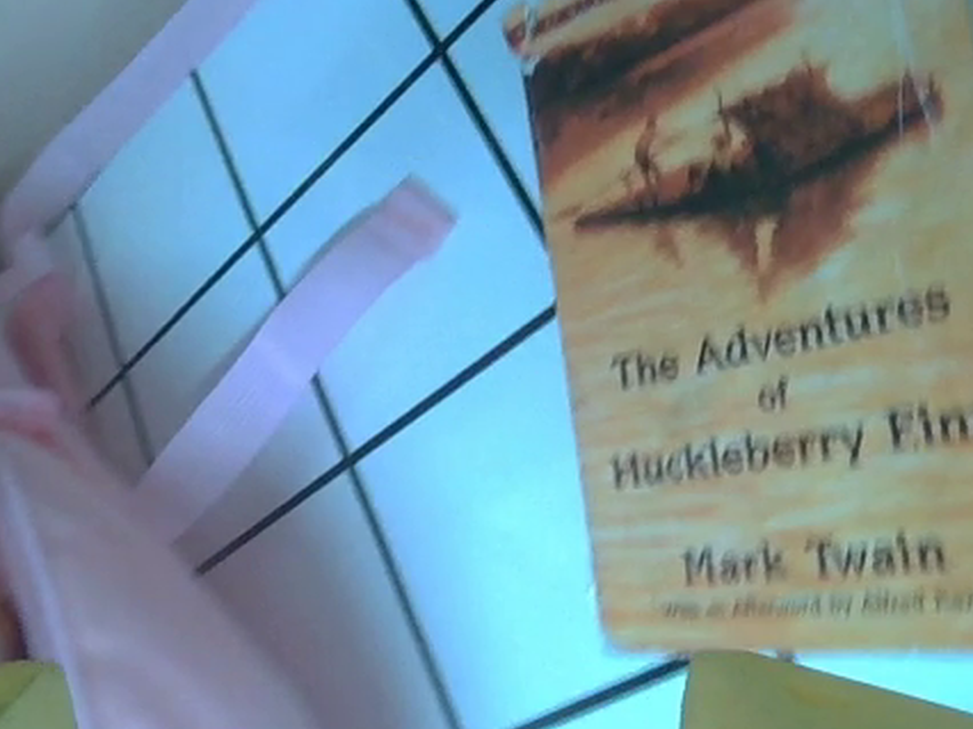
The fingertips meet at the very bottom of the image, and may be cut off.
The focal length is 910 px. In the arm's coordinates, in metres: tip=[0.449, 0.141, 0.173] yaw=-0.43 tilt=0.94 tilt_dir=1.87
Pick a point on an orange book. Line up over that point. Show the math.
Orange book: pixel (779, 247)
Spot straight below the gripper: (807, 609)
Offset right in the picture ≈ 0.004 m
Offset up in the picture ≈ 0.079 m
Picture right, in the arm's axes = (cos(yaw), sin(yaw)) = (cos(-0.43), sin(-0.43)) = (0.909, -0.417)
Picture up, in the arm's axes = (-sin(yaw), cos(yaw)) = (0.417, 0.909)
Move = offset right · picture right + offset up · picture up = 0.004 · (0.909, -0.417) + 0.079 · (0.417, 0.909) = (0.037, 0.070) m
New position = tip + move = (0.449, 0.141) + (0.037, 0.070) = (0.486, 0.211) m
Distance to move = √(0.037² + 0.070²) = 0.079 m
Lined up already (within 0.02 m)? 0.079 ≥ 0.02, so no
